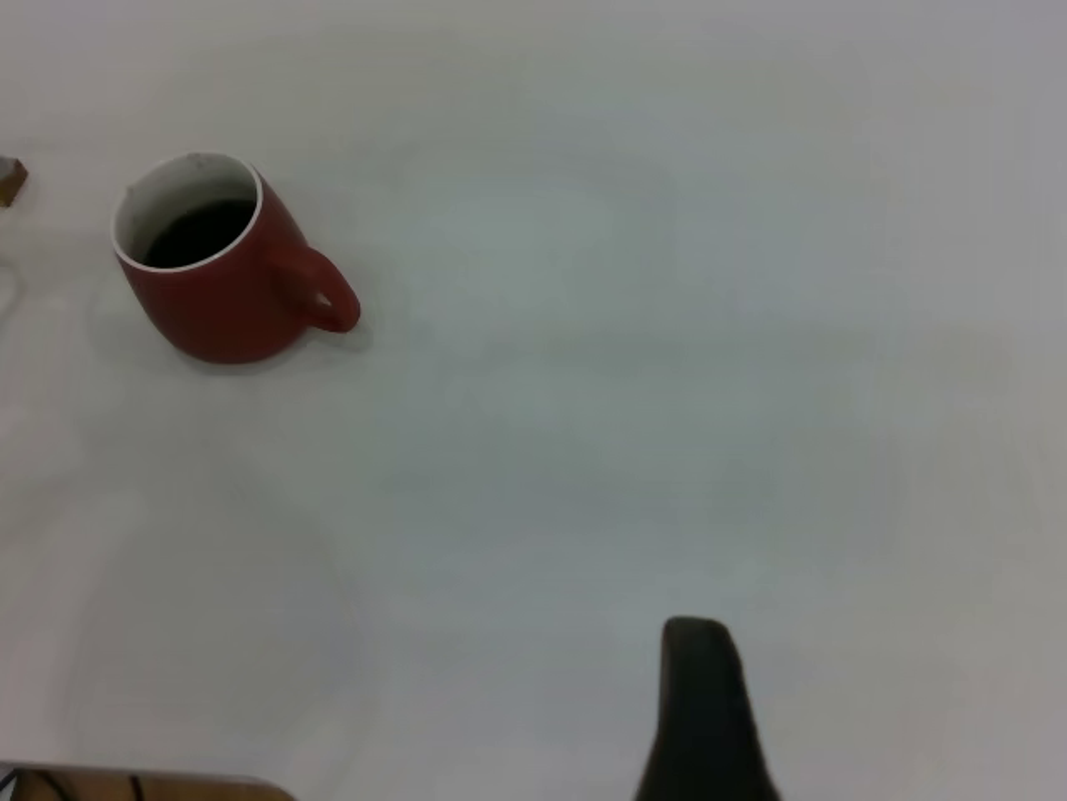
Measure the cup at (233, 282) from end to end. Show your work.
Actual size ≈ 11.4 cm
Endpoints: (146, 175), (287, 348)
Apparent size = sqrt((287 - 146)^2 + (348 - 175)^2) = 223 px
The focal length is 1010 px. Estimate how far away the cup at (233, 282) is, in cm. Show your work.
Distance = focal length * actual size / apparent size = 1010 * 11.4 / 223 = 51.6 cm
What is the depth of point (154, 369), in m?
0.57
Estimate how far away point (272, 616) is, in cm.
49.5
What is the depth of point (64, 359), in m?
0.58
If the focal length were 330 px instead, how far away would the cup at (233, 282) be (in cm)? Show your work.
Distance = focal length * actual size / apparent size = 330 * 11.4 / 223 = 16.9 cm
